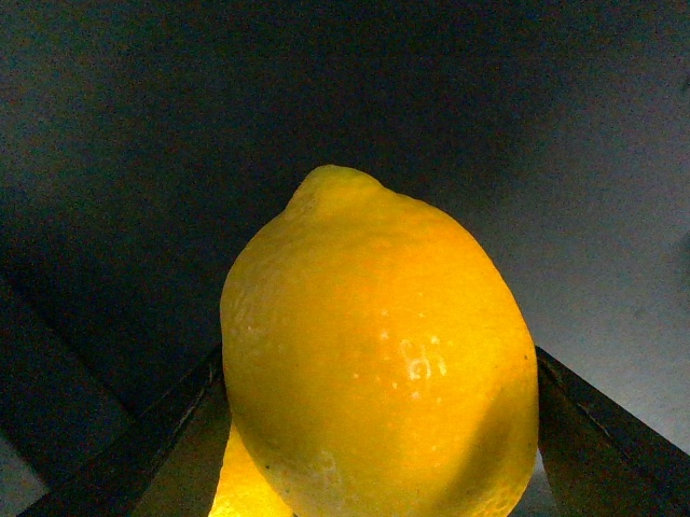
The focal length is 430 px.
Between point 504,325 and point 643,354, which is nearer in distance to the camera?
point 504,325

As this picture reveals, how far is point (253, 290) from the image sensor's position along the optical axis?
3.11 inches

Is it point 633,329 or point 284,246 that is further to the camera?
point 633,329

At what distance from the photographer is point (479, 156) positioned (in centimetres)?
14.6

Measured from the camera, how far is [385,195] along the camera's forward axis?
87mm

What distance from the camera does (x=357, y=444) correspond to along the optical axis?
70 mm

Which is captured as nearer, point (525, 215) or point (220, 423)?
point (220, 423)

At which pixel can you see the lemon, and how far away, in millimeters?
(377,323), 70 millimeters

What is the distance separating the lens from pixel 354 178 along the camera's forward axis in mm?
89

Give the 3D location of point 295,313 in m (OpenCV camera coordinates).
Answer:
(-0.008, 0.009, 0.073)

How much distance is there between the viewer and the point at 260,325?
0.076m

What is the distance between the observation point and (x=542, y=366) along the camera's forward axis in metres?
0.085

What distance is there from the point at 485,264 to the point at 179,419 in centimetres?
6.2

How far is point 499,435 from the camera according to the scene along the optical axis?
0.247 ft

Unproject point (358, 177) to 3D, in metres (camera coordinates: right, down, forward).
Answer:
(0.003, -0.018, 0.090)

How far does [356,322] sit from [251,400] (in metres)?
0.026

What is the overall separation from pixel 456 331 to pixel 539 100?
100 mm

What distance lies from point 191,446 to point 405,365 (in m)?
0.039
